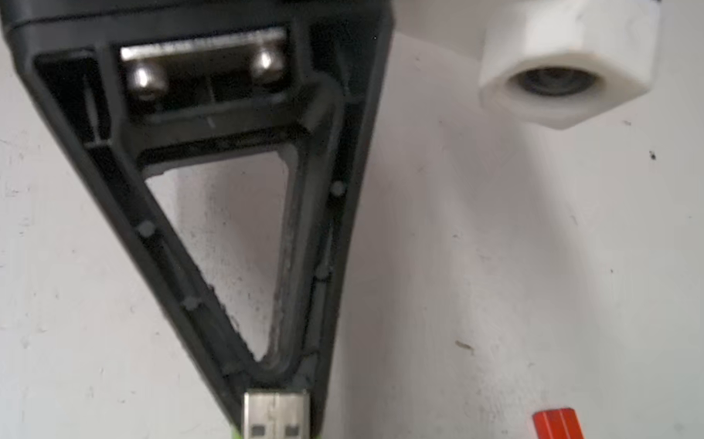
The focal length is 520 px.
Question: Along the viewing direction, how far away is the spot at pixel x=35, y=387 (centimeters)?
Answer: 15.9 cm

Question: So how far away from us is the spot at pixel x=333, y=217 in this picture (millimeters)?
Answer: 102 mm

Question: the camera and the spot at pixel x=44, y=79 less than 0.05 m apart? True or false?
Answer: False

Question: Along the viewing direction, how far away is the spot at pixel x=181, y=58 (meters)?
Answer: 0.085 m

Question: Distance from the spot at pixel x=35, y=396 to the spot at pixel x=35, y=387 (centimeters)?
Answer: 0.3 cm

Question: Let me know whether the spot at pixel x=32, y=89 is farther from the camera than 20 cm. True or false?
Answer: False

